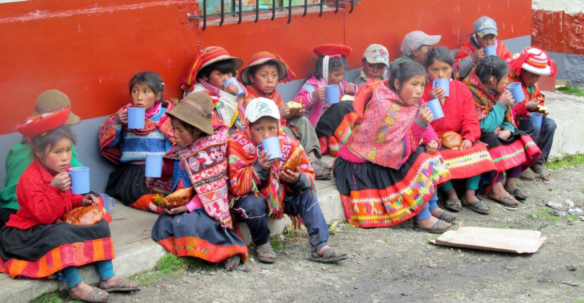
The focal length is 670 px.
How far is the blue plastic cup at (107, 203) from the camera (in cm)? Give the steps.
Edges: (103, 193), (110, 211)
Physical size ≈ 13.1 cm
Size in the image = sqrt((110 - 103)^2 + (211 - 193)^2) = 19 px
Distance = focal length * physical size / size in the image = 670 * 13.1 / 19 = 461.9 cm
